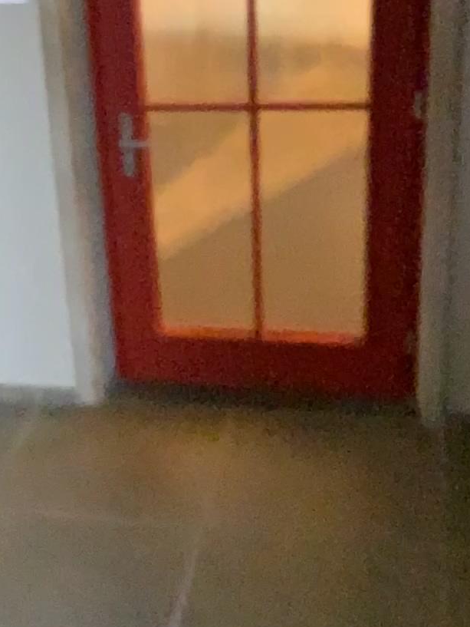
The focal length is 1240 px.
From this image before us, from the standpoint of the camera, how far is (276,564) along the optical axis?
3.80m

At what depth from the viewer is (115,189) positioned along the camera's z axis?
4299 mm

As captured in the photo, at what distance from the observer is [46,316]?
4.43 meters

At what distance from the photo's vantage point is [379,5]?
387 cm

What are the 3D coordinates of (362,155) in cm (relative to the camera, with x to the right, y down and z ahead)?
(41, -52, 410)

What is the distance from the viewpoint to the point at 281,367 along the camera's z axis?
454 centimetres

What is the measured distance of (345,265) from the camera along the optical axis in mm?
4300

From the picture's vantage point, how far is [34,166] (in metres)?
4.15

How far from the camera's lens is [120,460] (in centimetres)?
430

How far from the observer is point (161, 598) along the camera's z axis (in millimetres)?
3663
